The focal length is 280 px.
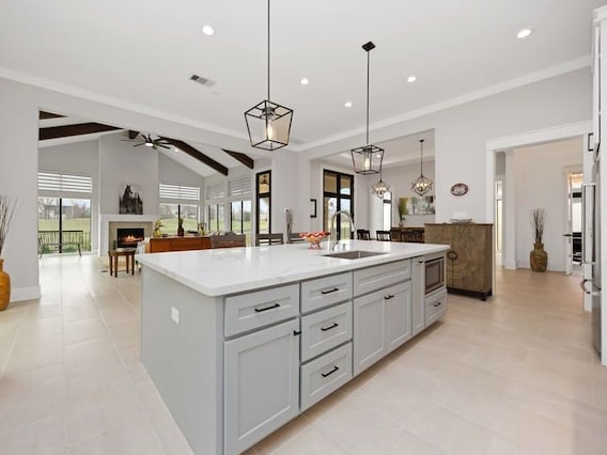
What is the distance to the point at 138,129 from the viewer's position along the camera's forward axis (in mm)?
4896

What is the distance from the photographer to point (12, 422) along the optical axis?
148cm

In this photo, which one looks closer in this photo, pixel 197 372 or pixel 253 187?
pixel 197 372

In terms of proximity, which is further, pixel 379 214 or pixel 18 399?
pixel 379 214

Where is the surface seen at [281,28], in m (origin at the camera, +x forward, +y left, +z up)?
(3.04, 0.25, 2.14)

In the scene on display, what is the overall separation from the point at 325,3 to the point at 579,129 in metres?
3.55

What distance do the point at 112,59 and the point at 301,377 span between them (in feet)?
14.1

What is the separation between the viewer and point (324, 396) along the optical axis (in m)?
1.64

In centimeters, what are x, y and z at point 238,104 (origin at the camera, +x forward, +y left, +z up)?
(494, 115, 217)

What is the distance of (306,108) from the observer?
5252 mm

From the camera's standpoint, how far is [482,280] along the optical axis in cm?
405

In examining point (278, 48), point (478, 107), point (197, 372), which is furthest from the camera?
point (478, 107)

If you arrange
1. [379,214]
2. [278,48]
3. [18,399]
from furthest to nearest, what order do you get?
[379,214] → [278,48] → [18,399]

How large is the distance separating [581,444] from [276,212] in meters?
6.48

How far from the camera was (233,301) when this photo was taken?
3.99 ft

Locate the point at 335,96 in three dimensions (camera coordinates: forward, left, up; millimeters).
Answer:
(4782, -509, 2188)

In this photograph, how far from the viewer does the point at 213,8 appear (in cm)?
270

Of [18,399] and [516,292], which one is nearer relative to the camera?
[18,399]

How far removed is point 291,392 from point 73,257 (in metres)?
9.69

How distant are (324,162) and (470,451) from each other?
7.84 metres

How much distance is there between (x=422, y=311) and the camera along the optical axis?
106 inches

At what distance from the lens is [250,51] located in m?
3.45

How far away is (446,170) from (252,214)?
5833mm
